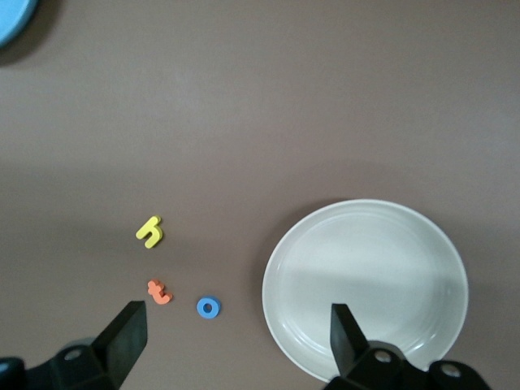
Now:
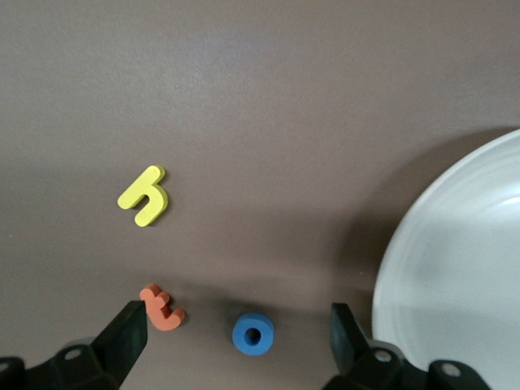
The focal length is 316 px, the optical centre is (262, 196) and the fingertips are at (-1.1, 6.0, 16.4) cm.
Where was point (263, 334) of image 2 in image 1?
[213, 306]
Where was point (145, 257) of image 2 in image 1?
[150, 264]
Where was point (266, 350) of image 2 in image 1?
[215, 315]
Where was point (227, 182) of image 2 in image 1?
[194, 224]
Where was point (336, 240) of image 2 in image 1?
[250, 259]
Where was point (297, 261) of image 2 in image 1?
[231, 268]
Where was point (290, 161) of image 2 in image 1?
[227, 214]
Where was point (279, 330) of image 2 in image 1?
[222, 304]
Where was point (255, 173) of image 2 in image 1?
[209, 220]
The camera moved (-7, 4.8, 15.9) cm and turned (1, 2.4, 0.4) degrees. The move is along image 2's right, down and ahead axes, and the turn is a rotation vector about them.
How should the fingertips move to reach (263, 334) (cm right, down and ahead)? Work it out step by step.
In image 1: (213, 306)
Lens distortion: small
With the camera's turn undone = (213, 306) rotated by (-1, -2.4, -0.4) degrees = (200, 313)
Parallax in x = 200 - 263 = -63 px
Pixels from centre = 200 - 262 = -62 px
Depth = (focal length × move right - pixels from centre × move ahead) / parallax = (316 × (-7) - (-62) × 15.9) / (-63) = (-2212 - (-985.8)) / (-63) = -1226.2 / (-63) = 19.5 cm
Right of the camera = (x - centre x) × depth / focal length = (263 - 262) × 19.5 / 316 = 0.1 cm
Down from the camera = (y - centre y) × depth / focal length = (334 - 196) × 19.5 / 316 = 8.5 cm
From the fingertips = (right, down, depth) - fingertips = (0.1, 8.5, 19.5) - (-1.1, 6.0, 16.4) = (1.2, 2.5, 3.1) cm
Between the fingers? no
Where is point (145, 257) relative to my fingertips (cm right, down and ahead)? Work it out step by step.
In image 1: (150, 264)
Lens distortion: small
With the camera's turn undone = (150, 264) rotated by (-1, -2.4, -0.4) degrees = (135, 272)
Parallax in y = 272 - 257 = 15 px
Pixels from centre = 272 - 196 = 76 px
Depth = (focal length × move down - pixels from centre × move ahead) / parallax = (316 × 4.8 - 76 × 15.9) / 15 = (1516.8 - 1208.4) / 15 = 308.4 / 15 = 20.6 cm
Right of the camera = (x - centre x) × depth / focal length = (145 - 262) × 20.6 / 316 = -7.6 cm
Down from the camera = (y - centre y) × depth / focal length = (257 - 196) × 20.6 / 316 = 4.0 cm
From the fingertips = (right, down, depth) - fingertips = (-7.6, 4.0, 20.6) - (-1.1, 6.0, 16.4) = (-6.5, -2.0, 4.2) cm
Between the fingers? no
